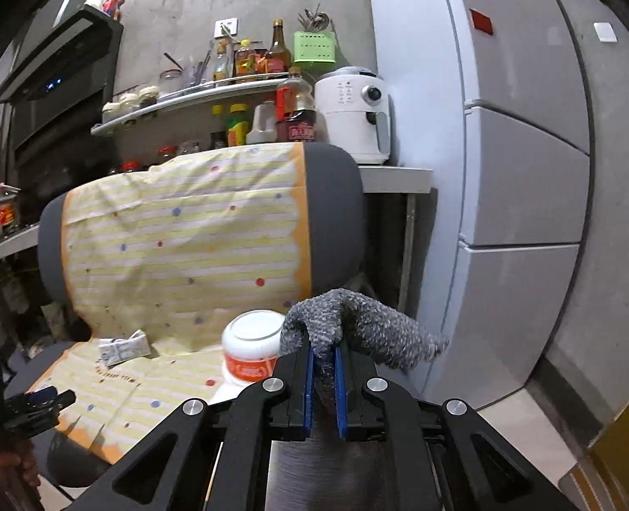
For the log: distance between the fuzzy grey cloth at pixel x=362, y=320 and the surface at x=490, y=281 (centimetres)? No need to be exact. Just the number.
47

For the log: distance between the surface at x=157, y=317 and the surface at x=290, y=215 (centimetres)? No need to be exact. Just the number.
33

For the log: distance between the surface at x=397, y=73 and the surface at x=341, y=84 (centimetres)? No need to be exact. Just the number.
18

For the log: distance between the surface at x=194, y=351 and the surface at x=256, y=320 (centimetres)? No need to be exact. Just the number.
18

